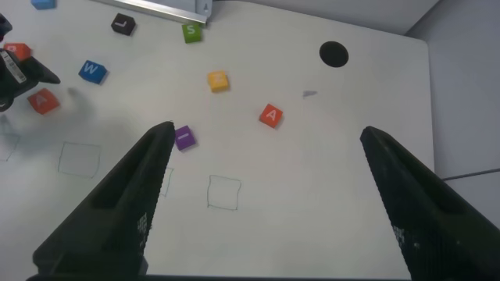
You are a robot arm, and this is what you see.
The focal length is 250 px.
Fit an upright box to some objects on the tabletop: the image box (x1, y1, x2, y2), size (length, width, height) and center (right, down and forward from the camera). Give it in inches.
1. blue letter block: [79, 60, 107, 84]; [1.4, 1.2, 0.7]; [-10.2, -4.4, 16.5] in
2. yellow letter block: [208, 71, 229, 93]; [1.4, 1.2, 0.7]; [-2.2, -3.9, 17.4] in
3. black letter block: [112, 13, 136, 36]; [1.3, 1.2, 0.7]; [-8.8, -8.0, 17.8] in
4. green letter block: [182, 24, 202, 44]; [1.2, 1.2, 0.7]; [-4.2, -7.6, 18.2] in

